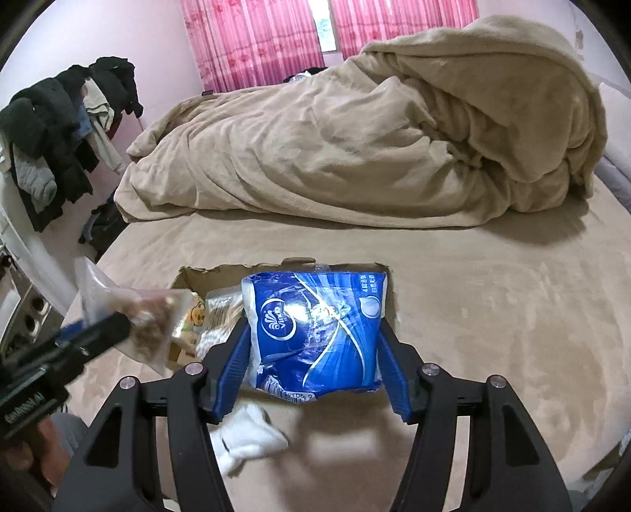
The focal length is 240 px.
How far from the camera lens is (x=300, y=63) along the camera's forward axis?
1.887 metres

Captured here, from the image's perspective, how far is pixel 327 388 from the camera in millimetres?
92

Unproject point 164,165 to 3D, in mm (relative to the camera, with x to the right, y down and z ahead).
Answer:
(-342, -216, 457)

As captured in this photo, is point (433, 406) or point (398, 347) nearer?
point (433, 406)

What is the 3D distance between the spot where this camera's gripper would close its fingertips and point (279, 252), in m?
0.255

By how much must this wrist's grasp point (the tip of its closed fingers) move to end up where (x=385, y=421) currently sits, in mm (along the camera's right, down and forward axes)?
(68, 117, 54)

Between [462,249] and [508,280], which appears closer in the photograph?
[508,280]

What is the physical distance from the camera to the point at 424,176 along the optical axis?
0.310m

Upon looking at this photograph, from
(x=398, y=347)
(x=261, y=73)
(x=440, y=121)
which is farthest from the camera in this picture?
(x=261, y=73)

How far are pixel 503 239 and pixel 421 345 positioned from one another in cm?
25.1

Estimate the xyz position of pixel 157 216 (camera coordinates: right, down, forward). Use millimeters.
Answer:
(-407, -111, 539)

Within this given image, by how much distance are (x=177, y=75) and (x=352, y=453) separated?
9.697 ft

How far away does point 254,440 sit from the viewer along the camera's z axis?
0.543 ft

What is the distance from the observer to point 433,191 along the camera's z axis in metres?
0.327

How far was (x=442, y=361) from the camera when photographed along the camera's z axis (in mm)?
213

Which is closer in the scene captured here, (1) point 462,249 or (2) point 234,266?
(2) point 234,266

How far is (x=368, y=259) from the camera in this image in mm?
334

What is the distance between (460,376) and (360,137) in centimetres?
32.2

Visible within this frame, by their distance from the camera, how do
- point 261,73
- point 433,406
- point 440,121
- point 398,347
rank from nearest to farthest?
point 433,406 → point 398,347 → point 440,121 → point 261,73

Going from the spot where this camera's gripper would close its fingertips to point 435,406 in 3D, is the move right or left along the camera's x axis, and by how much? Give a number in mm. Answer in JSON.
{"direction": "right", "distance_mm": 37}

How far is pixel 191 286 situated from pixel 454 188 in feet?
1.354

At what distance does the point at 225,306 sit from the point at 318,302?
183 mm

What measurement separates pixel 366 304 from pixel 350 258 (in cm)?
24.0

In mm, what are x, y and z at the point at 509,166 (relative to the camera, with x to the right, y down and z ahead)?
(318, -149, 274)

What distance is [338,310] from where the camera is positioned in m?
0.101

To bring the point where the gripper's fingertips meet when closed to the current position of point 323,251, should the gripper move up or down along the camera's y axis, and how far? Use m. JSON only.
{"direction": "up", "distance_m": 0.047}

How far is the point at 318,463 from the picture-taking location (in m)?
0.166
